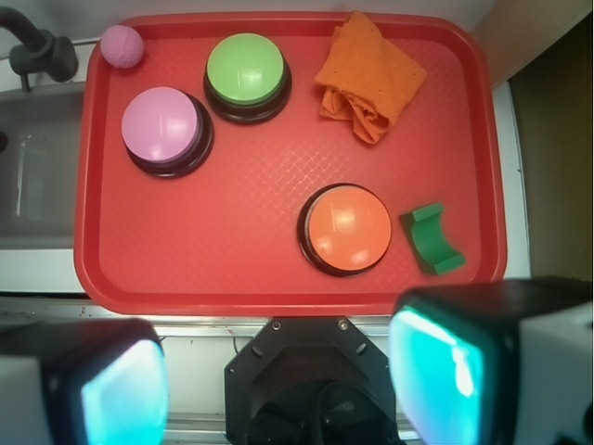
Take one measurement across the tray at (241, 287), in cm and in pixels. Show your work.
Physical span ≈ 41.4 cm
Edge pixels: (79, 164), (498, 164)
Span in the image = 498 - 79 = 419 px
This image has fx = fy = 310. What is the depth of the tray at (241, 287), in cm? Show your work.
Distance from the camera = focal length × physical span / span in the image = 310 × 41.4 / 419 = 30.6 cm
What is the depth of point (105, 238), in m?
0.297
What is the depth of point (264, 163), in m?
0.305
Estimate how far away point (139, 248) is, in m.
0.296
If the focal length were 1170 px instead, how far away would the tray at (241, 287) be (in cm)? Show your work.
Distance from the camera = focal length × physical span / span in the image = 1170 × 41.4 / 419 = 115.6 cm
